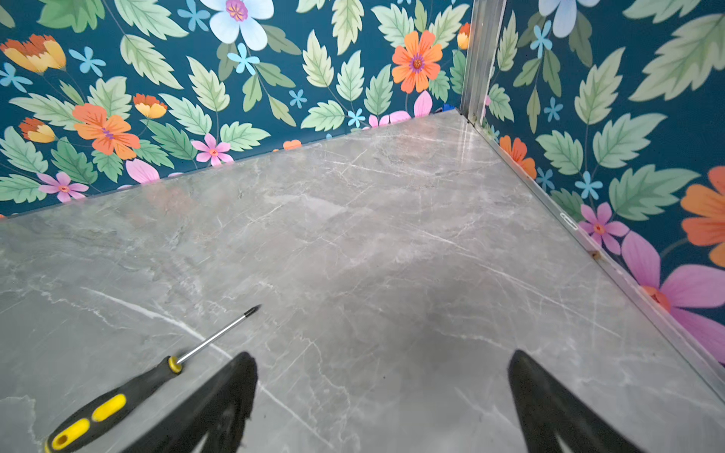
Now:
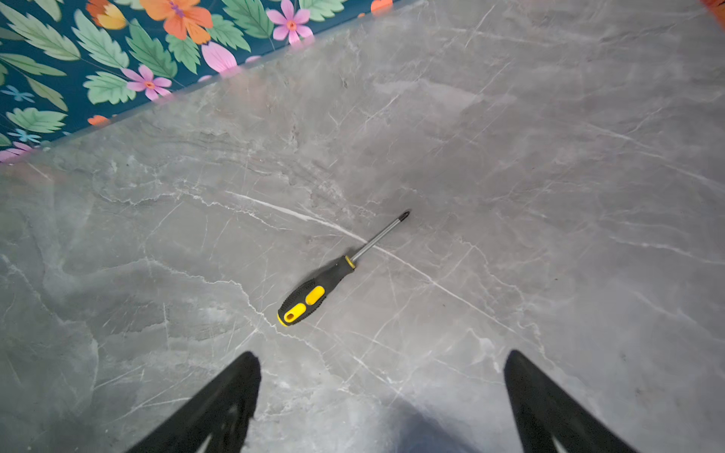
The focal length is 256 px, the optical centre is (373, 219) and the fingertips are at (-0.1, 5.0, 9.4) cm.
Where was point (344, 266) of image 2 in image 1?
[163, 370]
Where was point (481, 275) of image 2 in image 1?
[313, 375]
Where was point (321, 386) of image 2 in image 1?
out of view
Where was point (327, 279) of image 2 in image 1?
[136, 386]
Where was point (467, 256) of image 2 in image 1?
[303, 354]
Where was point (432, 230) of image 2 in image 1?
[276, 326]
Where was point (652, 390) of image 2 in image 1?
out of view
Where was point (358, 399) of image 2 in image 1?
out of view
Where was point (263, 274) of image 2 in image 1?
[71, 385]
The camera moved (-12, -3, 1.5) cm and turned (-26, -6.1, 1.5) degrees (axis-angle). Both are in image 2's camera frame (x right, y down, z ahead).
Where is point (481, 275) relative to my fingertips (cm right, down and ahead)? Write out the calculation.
Same point in image 1: (313, 375)
Lens distortion: small
With the camera's turn undone = (313, 375) rotated by (26, 6.1, -1.5) degrees = (350, 243)
Parallax in x = 350 − 481 = -131 px
Pixels from centre = 350 − 373 = -23 px
Depth = (focal length × move right − pixels from centre × move ahead) ÷ parallax = (256 × (-12) − (-23) × 1.5) ÷ (-131) = (-3072 − (-34.5)) ÷ (-131) = -3037.5 ÷ (-131) = 23.2 cm
Right of the camera ≈ 9.8 cm
Down from the camera ≈ 4.7 cm
From the fingertips = (right, down, depth) − fingertips = (9.8, 4.7, 23.2) − (-0.1, 5.0, 9.4) = (9.9, -0.3, 13.8) cm
Would the fingertips close on that exact spot? no
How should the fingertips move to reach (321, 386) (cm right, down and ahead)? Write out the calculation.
Same point in image 1: out of view, so can't triangulate
Depth ≈ 23.4 cm
Right of the camera ≈ -4.8 cm
Down from the camera ≈ 14.4 cm
From the fingertips = (right, down, depth) − fingertips = (-4.8, 14.4, 23.4) − (-0.1, 5.0, 9.4) = (-4.7, 9.4, 14.0) cm
Would the fingertips close on that exact spot? no
